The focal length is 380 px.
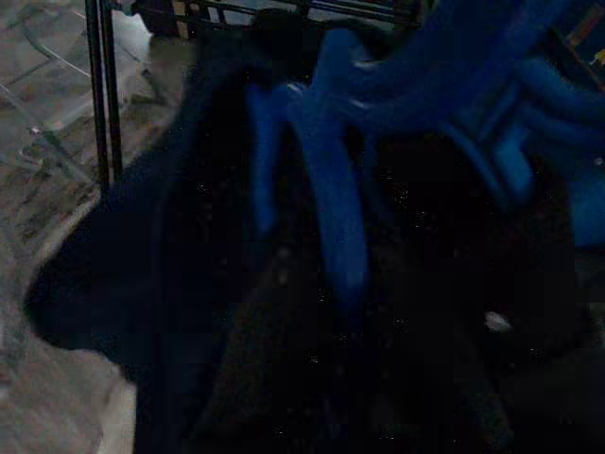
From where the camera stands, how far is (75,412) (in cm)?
68.7

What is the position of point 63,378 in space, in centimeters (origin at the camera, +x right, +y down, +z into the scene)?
(-44.7, 29.6, 71.6)

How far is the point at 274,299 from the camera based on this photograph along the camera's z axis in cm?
6.0

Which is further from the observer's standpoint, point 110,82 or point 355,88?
point 110,82

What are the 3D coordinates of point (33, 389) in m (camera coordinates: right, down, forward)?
(-0.493, 0.308, 0.701)

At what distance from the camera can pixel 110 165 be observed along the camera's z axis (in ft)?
2.313

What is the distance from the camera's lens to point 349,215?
0.074 m

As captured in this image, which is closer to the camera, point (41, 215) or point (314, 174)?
point (314, 174)

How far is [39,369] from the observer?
2.362 feet

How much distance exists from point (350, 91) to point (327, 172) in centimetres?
1.6

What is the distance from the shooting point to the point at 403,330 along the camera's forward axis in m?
0.060

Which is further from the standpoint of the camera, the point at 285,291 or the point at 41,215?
the point at 41,215

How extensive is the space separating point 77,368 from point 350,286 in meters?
0.837

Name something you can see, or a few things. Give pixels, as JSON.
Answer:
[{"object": "blue hangers", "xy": [331, 170]}]

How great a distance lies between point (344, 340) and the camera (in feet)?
0.213

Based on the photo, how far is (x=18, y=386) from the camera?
0.702m

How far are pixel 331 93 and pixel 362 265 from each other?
35mm

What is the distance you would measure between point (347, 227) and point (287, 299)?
0.066ft
